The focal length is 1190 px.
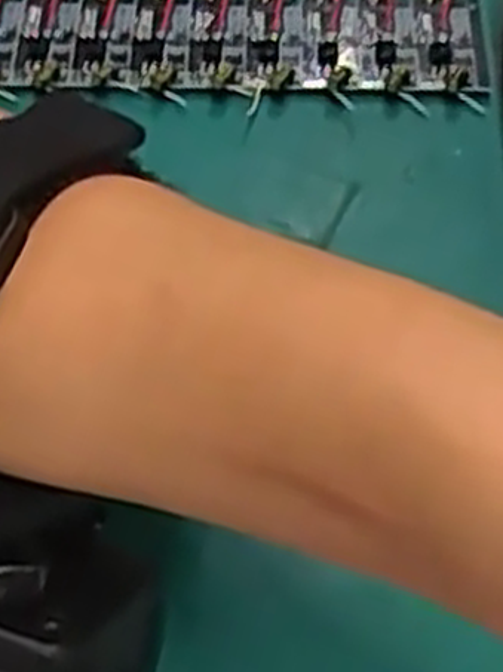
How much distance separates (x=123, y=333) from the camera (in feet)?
0.577

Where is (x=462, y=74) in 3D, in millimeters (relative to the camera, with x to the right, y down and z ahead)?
(58, -71, 318)

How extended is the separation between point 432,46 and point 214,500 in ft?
0.609

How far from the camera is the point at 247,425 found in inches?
6.42

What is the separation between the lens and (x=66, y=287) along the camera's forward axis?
0.594ft

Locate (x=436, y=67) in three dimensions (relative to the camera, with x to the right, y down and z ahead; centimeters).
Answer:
(5.1, -7.3, 31.8)

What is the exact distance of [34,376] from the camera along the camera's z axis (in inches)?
7.26

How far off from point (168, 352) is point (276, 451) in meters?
0.022

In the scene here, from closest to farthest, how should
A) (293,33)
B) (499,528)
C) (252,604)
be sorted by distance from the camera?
(499,528)
(252,604)
(293,33)

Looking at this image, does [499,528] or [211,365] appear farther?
[211,365]

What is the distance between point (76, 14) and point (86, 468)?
181 millimetres

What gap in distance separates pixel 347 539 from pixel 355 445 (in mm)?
19

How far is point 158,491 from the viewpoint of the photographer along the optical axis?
0.187 meters

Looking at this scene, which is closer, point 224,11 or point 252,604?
point 252,604

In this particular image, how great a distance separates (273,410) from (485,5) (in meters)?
0.214

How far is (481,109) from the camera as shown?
0.314 m

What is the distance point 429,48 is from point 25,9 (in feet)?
0.377

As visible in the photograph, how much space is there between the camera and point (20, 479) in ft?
0.664

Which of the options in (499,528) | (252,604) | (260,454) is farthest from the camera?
(252,604)

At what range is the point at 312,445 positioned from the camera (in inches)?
6.16

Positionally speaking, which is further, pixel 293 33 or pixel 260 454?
pixel 293 33

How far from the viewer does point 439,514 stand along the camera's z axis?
0.140 metres

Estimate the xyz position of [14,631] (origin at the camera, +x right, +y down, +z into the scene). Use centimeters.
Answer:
(-3.7, 4.5, 19.3)
